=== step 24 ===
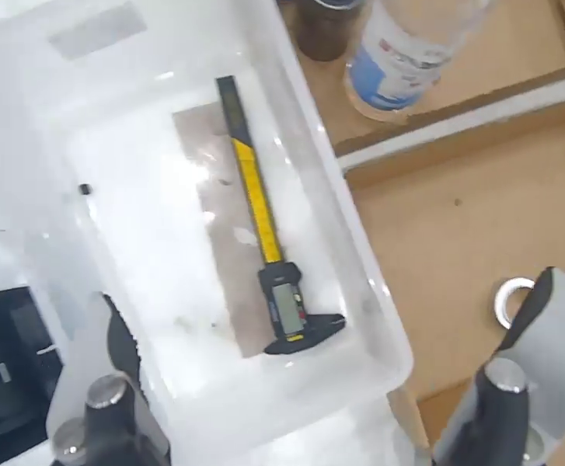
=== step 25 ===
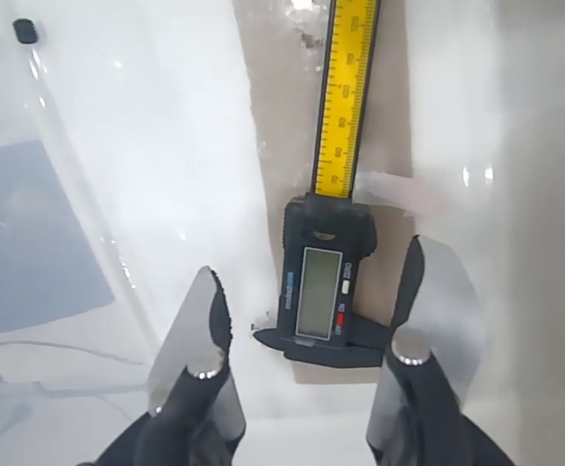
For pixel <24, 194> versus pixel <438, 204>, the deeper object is pixel <24, 194>.
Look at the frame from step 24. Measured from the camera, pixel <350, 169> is 261mm away.
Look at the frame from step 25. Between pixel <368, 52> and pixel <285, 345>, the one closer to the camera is pixel <368, 52>.
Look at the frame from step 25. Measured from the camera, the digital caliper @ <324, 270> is 138mm away.
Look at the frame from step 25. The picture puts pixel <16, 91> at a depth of 164mm.
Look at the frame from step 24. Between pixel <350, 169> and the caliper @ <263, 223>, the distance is 88mm.
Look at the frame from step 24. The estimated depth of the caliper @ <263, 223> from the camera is 310mm.
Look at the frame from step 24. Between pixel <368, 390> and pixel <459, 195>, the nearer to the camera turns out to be pixel <368, 390>.
